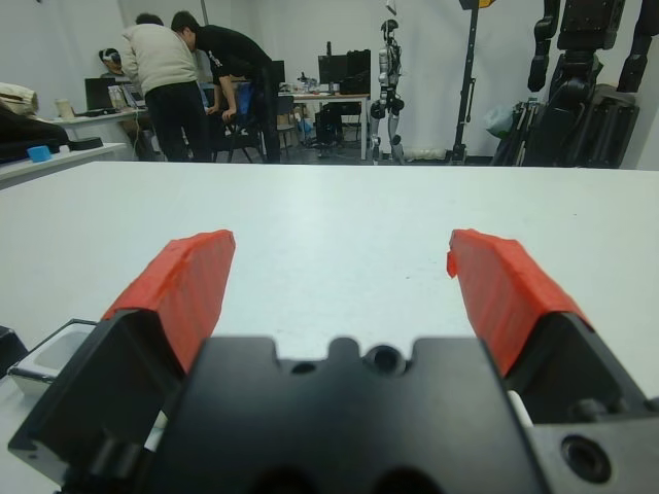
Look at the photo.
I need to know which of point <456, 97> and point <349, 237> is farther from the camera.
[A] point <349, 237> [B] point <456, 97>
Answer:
B
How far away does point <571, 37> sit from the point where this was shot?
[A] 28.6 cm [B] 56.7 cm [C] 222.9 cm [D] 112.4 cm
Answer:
D
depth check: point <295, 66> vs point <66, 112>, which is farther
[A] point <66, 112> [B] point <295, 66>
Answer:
B
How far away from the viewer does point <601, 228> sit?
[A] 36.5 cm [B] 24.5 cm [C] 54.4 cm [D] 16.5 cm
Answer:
A
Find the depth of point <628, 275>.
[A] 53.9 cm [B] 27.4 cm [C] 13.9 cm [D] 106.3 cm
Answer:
B
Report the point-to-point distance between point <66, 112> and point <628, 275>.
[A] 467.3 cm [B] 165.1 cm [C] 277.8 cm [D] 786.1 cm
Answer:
C
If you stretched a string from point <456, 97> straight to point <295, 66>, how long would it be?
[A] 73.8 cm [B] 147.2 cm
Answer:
B
